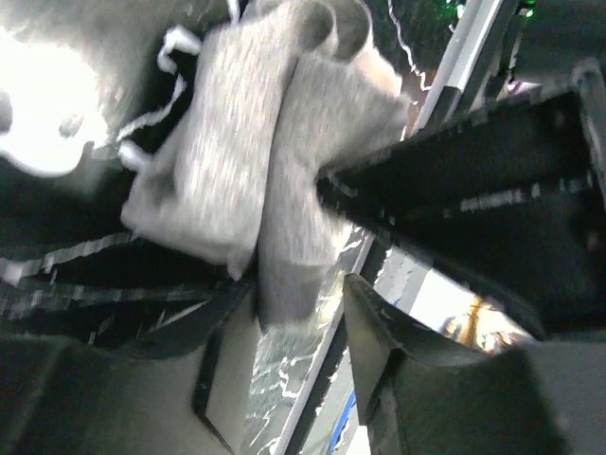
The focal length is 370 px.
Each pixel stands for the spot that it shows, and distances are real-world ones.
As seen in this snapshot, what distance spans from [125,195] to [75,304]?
1.24 inches

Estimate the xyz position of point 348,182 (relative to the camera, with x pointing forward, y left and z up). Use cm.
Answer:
(11.9, -1.4, 1.6)

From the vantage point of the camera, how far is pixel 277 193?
0.115m

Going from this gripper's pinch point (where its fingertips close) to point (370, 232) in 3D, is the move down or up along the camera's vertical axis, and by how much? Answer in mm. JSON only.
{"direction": "up", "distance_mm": 19}

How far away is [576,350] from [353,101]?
92 mm

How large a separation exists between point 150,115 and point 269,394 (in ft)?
0.541

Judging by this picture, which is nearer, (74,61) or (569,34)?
(74,61)

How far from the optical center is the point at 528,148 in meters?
0.091

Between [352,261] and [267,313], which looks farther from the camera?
[352,261]

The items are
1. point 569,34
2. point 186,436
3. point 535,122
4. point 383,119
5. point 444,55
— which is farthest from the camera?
point 569,34

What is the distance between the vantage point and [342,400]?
12.08 inches

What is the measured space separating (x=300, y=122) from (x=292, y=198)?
2.3 centimetres

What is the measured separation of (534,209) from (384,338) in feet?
0.173

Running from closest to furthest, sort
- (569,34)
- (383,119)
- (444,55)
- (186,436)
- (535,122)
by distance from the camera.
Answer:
(186,436)
(535,122)
(383,119)
(444,55)
(569,34)

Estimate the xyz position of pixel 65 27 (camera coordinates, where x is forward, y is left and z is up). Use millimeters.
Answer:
(72, 47, 40)

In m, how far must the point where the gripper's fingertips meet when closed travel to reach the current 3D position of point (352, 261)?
0.080

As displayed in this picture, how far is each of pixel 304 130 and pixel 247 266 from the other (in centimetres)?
4.8

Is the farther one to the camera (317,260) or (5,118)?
(317,260)

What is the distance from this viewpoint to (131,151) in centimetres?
9.2

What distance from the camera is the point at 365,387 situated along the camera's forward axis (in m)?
0.083

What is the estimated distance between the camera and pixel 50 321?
0.092 metres

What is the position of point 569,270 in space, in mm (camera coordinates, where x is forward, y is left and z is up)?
(94, -68, -10)

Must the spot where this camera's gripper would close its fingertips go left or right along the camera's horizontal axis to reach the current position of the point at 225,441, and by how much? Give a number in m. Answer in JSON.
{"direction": "left", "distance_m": 0.017}

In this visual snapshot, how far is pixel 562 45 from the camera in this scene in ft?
0.803

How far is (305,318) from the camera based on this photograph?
12.6 cm

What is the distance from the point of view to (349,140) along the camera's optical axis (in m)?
0.118

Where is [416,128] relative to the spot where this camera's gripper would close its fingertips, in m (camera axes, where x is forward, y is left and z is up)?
(0.075, -0.070, 0.082)
